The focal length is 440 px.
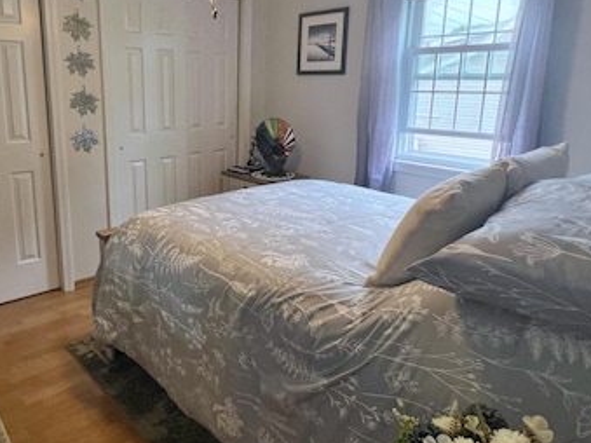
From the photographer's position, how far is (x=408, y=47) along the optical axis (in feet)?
10.1

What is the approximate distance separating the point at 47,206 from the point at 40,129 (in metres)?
0.52

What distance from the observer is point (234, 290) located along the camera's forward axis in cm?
154

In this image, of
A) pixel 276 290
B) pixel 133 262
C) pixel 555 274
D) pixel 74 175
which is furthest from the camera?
pixel 74 175

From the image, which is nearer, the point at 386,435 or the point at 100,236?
the point at 386,435

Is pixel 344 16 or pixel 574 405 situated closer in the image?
pixel 574 405

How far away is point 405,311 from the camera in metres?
1.22

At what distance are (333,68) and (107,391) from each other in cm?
269

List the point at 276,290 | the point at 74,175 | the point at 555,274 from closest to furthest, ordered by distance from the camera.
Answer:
1. the point at 555,274
2. the point at 276,290
3. the point at 74,175

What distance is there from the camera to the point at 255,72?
3.82 meters

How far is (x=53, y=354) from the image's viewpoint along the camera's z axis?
228 centimetres

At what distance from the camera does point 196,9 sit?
129 inches

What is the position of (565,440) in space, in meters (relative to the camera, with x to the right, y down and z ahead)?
(0.51, 0.42, 0.98)

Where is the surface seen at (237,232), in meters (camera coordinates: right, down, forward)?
(-0.25, 0.04, 1.84)

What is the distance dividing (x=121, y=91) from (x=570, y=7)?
2732 mm

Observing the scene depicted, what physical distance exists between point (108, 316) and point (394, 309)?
1514 mm

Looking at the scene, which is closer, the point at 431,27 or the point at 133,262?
the point at 133,262

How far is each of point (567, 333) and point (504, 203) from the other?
61 cm

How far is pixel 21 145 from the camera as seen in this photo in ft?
8.49

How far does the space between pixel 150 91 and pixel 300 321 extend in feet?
8.09

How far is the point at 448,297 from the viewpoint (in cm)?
118

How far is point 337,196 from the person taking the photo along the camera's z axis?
2.54 m

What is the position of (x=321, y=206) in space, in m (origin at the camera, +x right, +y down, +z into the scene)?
(0.11, -0.09, 2.31)
